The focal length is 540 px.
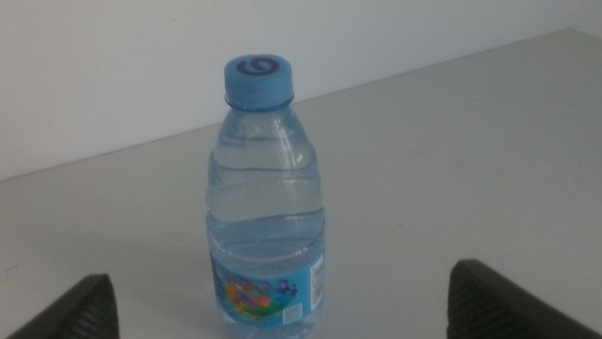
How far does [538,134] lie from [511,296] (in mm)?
465

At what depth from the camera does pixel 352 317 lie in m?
0.33

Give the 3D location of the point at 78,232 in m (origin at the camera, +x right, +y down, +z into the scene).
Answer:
(-0.162, 0.046, 0.391)

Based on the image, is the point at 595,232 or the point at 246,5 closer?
the point at 595,232

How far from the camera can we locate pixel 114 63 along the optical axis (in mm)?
450

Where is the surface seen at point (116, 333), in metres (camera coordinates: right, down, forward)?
(-0.040, 0.035, 0.116)

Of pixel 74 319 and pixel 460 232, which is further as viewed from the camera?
pixel 460 232

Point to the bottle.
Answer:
(266,212)

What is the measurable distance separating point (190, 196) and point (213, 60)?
0.14 m

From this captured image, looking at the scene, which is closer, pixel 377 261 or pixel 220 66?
pixel 377 261

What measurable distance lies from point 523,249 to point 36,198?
365 millimetres

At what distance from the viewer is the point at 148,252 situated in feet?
1.23

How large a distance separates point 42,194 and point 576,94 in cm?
53.5

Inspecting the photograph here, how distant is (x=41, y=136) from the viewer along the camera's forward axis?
450mm

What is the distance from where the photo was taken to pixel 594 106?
1.885 ft

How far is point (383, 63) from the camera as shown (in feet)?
1.98

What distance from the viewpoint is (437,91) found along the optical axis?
23.79 inches

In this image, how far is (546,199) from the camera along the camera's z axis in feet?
1.43
